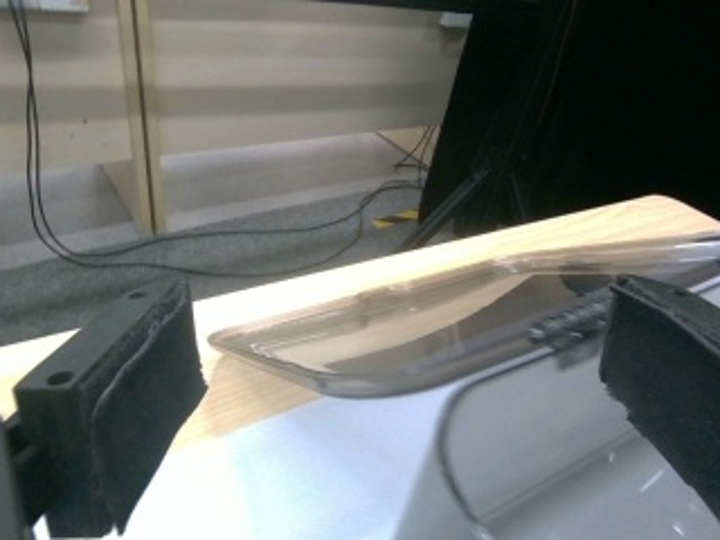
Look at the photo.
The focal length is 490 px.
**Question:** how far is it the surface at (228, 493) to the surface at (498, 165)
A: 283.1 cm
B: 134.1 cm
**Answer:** B

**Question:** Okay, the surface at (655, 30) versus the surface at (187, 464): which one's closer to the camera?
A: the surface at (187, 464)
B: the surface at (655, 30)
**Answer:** A

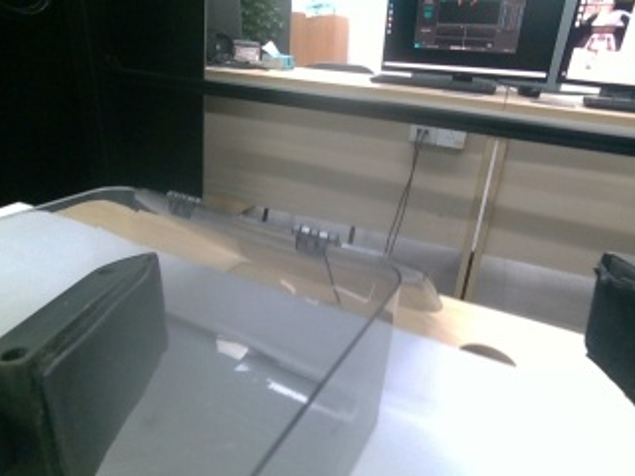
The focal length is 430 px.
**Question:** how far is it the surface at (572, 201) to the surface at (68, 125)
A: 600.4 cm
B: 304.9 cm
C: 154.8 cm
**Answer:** C

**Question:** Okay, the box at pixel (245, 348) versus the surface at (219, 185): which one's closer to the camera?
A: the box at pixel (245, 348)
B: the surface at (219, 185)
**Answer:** A

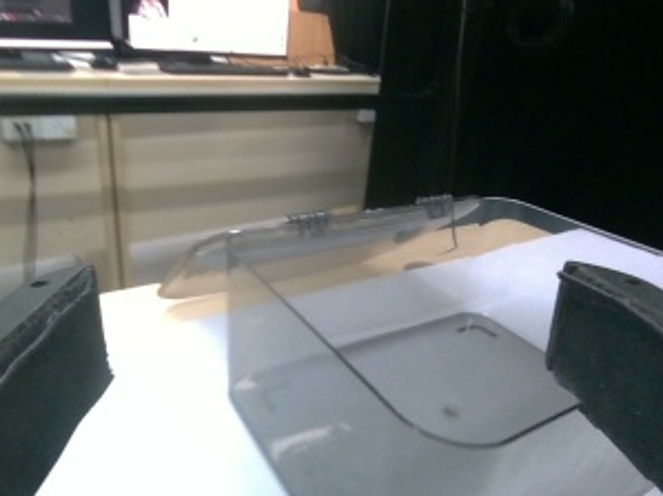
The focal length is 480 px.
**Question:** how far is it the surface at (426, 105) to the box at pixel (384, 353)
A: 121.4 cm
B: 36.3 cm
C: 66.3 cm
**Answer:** A

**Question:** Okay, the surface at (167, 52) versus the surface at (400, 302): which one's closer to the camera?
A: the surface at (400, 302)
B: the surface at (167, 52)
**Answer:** A

